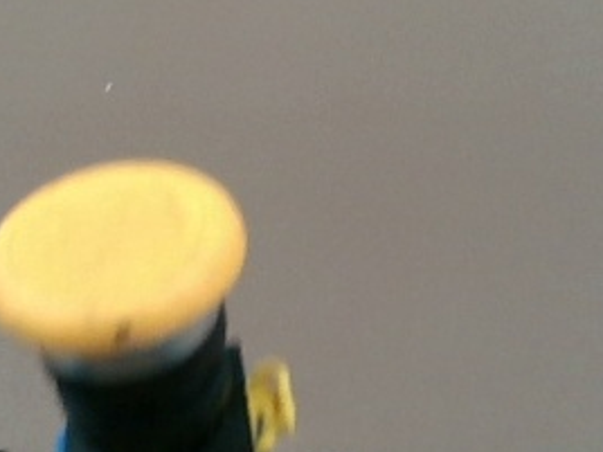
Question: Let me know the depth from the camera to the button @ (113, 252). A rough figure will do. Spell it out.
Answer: One hundred twenty-one millimetres

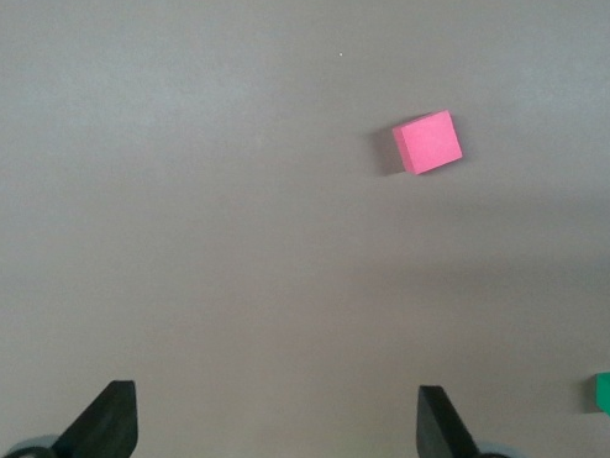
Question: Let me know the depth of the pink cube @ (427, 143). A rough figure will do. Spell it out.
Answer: Five hundred sixty-three millimetres

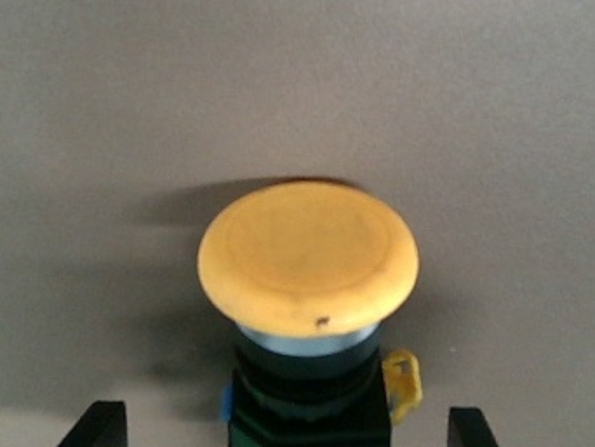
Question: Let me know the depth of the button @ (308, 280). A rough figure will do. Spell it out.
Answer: One hundred eight millimetres

